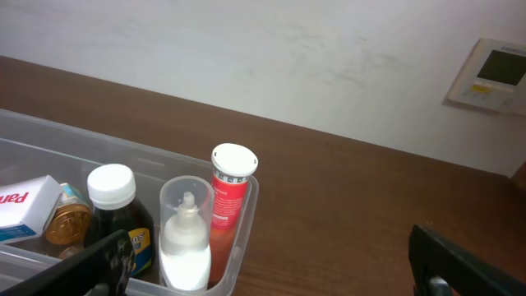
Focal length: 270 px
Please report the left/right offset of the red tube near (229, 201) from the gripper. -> Left 0.024 metres.
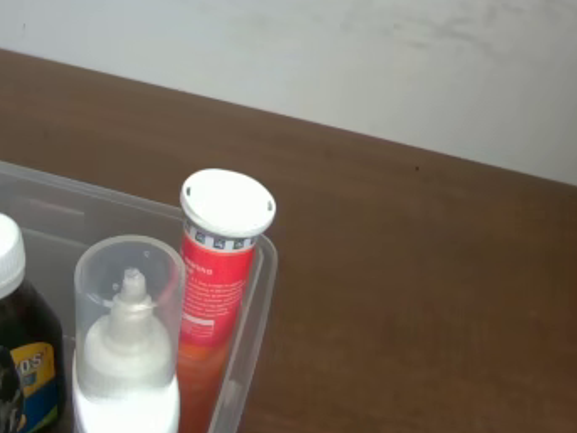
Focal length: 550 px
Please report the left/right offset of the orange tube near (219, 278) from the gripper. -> Left 0.023 metres.
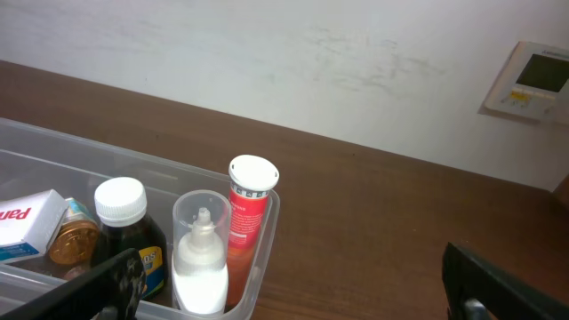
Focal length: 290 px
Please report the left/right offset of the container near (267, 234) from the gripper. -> Left 0.011 metres.
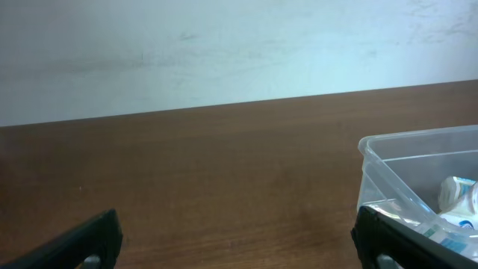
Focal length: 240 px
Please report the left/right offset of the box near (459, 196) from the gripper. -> Right 0.236 metres.
